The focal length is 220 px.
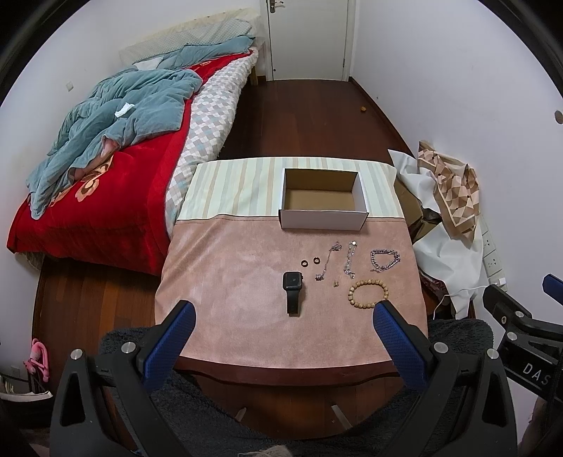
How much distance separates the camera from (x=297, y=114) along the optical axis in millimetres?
1512

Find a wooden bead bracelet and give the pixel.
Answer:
[368,294]

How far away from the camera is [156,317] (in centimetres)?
38.0

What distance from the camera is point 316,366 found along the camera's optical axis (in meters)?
0.337

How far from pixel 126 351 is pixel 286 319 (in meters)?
0.347

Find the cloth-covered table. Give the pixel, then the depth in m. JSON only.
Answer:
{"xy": [229, 281], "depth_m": 0.422}

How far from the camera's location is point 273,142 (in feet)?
4.359

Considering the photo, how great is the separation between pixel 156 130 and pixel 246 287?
2.136 feet

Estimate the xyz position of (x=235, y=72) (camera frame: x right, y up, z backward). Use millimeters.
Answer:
(-293, 1022, -1019)

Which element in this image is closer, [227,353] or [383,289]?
[227,353]

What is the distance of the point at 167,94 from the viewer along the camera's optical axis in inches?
24.93

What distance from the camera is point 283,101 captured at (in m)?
1.655

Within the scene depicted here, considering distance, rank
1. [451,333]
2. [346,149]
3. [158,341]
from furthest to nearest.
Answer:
[346,149], [451,333], [158,341]

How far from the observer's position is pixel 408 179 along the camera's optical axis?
0.845 m

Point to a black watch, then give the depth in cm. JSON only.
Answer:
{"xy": [293, 292], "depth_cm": 36.5}

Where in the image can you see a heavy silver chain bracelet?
[385, 260]

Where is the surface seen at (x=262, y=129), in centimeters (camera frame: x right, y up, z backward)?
(-15.1, 79.4, -142.1)

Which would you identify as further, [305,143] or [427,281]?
[305,143]

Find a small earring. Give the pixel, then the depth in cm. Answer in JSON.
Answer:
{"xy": [335, 283], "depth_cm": 41.3}

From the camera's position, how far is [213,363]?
0.342 m

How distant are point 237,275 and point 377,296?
11.33 inches

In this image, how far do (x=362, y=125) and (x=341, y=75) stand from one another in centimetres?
107.6
